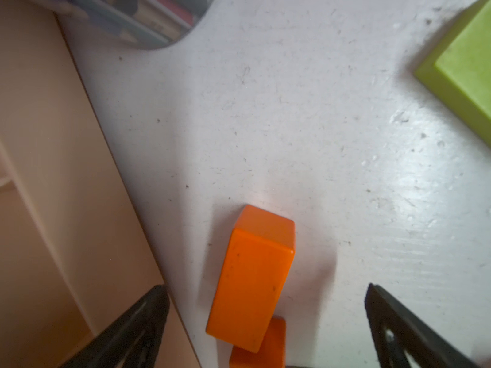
object width the orange block @ (252, 277) ... 3 centimetres
